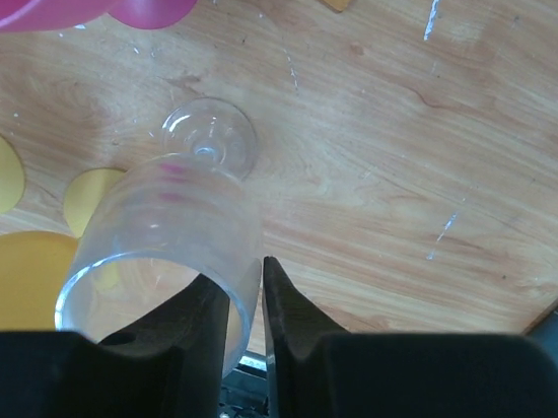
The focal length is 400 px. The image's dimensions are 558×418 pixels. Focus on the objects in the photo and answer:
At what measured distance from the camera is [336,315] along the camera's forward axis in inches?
13.26

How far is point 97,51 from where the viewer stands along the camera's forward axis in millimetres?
250

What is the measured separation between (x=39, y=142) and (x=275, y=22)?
0.185 m

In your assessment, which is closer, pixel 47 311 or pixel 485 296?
pixel 47 311

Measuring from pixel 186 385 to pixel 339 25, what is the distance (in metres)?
0.238

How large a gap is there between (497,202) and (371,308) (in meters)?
0.128

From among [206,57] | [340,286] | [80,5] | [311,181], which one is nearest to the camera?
[80,5]

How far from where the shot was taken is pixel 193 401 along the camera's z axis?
2.72 inches

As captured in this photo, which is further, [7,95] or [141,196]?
[7,95]

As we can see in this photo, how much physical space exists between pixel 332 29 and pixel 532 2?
11.9cm

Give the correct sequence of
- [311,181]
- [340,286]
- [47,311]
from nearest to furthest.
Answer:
[47,311] → [311,181] → [340,286]

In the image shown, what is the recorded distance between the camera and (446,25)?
0.247 m

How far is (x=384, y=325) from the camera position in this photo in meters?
0.342

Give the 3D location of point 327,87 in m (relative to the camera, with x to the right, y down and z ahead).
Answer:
(0.031, -0.079, 0.261)

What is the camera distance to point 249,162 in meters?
0.282

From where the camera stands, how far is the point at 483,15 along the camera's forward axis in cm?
24.4

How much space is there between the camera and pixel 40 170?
284 millimetres

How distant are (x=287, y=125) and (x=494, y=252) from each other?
19.0 cm

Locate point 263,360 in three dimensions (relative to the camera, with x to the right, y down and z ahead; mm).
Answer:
(-15, 140, 360)

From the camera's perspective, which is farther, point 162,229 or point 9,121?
point 9,121

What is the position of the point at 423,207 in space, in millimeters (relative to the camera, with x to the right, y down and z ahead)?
(107, -1, 297)

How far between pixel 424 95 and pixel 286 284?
0.202 metres

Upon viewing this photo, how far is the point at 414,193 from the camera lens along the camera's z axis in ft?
0.958
